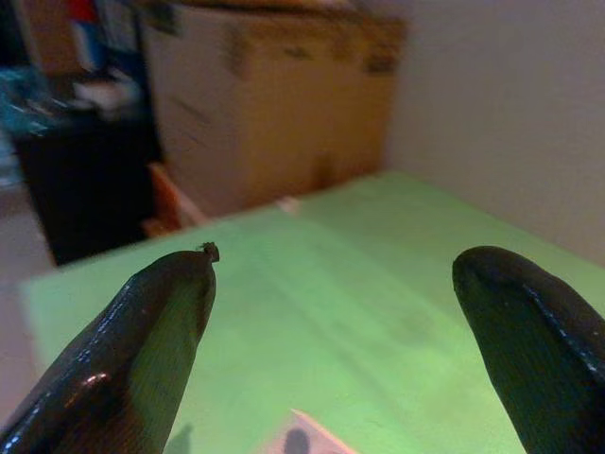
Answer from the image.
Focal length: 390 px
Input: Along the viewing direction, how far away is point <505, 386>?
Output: 0.078 meters
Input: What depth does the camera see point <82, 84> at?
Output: 0.848 meters
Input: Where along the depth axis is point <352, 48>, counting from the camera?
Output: 0.587 meters
